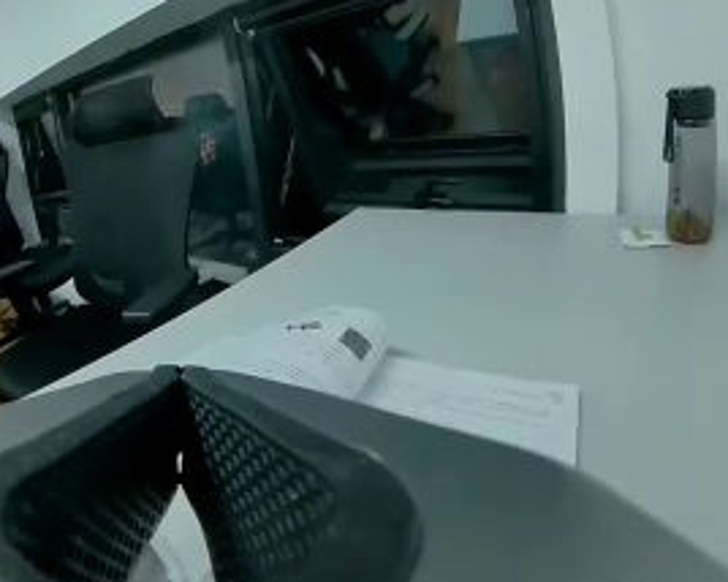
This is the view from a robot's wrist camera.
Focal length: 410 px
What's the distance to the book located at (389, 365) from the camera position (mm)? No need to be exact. approx. 413 mm
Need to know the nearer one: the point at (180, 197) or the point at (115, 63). the point at (180, 197)
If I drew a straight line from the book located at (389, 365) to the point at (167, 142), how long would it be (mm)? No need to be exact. approx. 889 mm
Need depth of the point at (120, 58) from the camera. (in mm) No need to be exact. approx. 1473 mm
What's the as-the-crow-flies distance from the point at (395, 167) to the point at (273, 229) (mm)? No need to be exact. approx. 473 mm
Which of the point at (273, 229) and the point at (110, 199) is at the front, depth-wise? the point at (110, 199)
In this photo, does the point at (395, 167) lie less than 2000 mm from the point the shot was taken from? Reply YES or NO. YES
